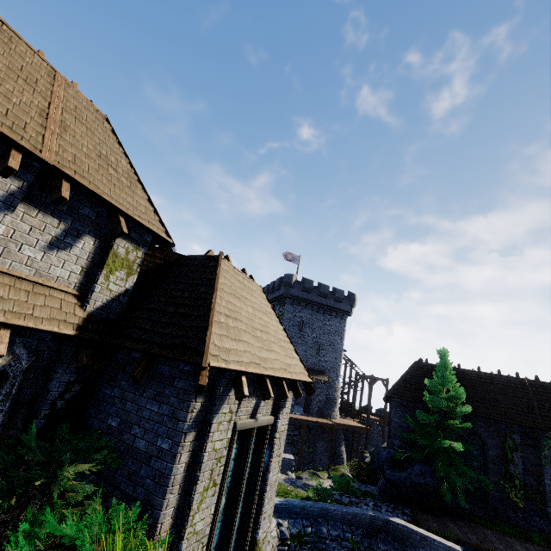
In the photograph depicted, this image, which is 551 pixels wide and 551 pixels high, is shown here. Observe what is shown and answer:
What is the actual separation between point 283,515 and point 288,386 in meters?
7.00

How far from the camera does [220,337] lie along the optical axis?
6273mm

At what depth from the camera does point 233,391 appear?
6617 millimetres

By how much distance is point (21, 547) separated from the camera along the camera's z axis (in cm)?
361

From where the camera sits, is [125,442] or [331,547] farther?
[331,547]

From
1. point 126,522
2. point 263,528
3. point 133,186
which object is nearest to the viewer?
point 126,522

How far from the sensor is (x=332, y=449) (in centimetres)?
3200

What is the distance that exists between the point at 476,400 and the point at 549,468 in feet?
15.8

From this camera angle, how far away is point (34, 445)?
15.0 ft

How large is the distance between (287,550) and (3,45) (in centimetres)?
1817

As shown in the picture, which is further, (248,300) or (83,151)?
(248,300)

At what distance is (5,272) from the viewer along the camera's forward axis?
205 inches

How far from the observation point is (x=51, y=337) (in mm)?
5949

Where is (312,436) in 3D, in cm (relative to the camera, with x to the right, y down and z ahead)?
(459, 1969, 3378)

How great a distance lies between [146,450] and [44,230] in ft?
16.5

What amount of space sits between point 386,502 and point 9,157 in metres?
23.0

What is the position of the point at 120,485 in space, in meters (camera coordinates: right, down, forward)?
(-3.11, 4.24, 5.55)

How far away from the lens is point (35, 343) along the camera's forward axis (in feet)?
18.7

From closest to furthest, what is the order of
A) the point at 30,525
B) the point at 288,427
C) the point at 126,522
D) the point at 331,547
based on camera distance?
1. the point at 30,525
2. the point at 126,522
3. the point at 331,547
4. the point at 288,427

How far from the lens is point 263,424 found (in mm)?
8219

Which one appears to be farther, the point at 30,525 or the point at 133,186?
the point at 133,186

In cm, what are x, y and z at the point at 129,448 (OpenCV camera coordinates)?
(-307, 363, 580)

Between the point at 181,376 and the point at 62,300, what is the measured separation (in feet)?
10.2
